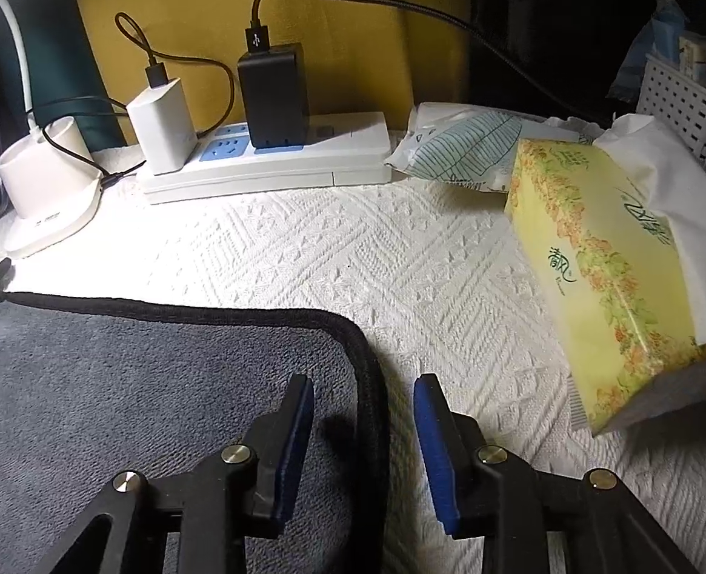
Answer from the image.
Work out how far the point at (484, 375) is from the camera's viewpoint.
[A] 15 cm
[B] 64 cm
[C] 31 cm
-> A
Give me the range from the camera to the point at (434, 543).
[A] 11 cm
[B] 17 cm
-> A
Could you estimate how far the point at (85, 452) is from the camera?
[A] 19 cm
[B] 12 cm
[C] 31 cm
[D] 7 cm
-> B
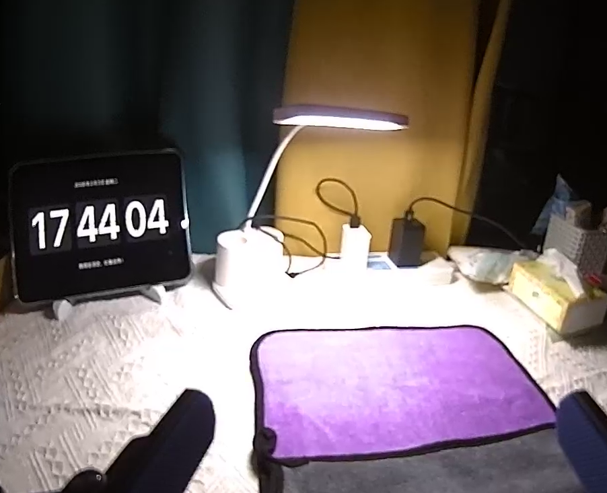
Work out how far the point at (144, 161) is from the camera's viewpoint.
[A] 229 cm
[B] 86 cm
[C] 53 cm
[D] 141 cm
-> C
Give me the range from the camera to the point at (538, 213).
[A] 32 cm
[B] 67 cm
[C] 143 cm
-> B
Could you estimate how far the point at (362, 75) is from the camera?
[A] 52 cm
[B] 111 cm
[C] 236 cm
-> A
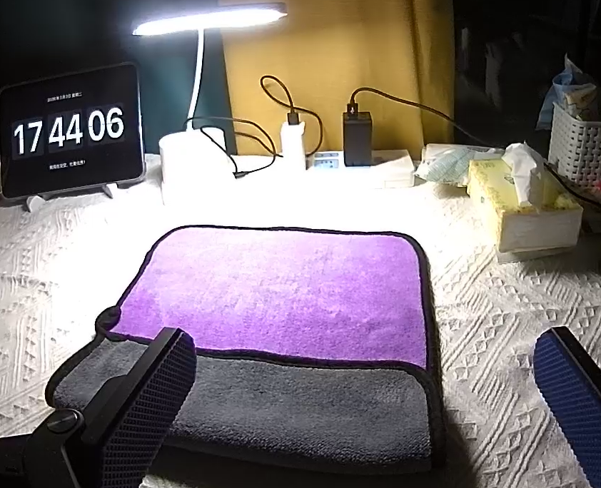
Work out how far the point at (522, 250) is from the camera's viewpoint.
[A] 87 cm
[B] 41 cm
-> B
Give me the range from the camera to the point at (230, 290).
[A] 111 cm
[B] 43 cm
[C] 69 cm
[D] 178 cm
-> B
Could you estimate how far the point at (574, 301) is from the camera?
[A] 77 cm
[B] 36 cm
-> B
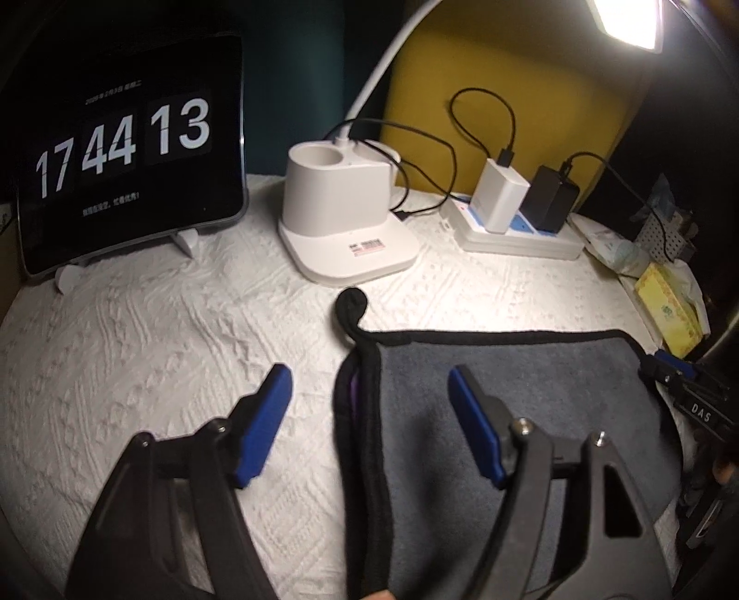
Work out how far the point at (341, 140) is from the camera's viewpoint.
[A] 5 cm
[B] 10 cm
[C] 19 cm
[D] 2 cm
-> C
Give me the range from the camera to the point at (221, 267).
[A] 37 cm
[B] 19 cm
-> B
Could you estimate how far the point at (260, 404) is from the camera?
[A] 2 cm
[B] 5 cm
[C] 3 cm
[D] 9 cm
-> D
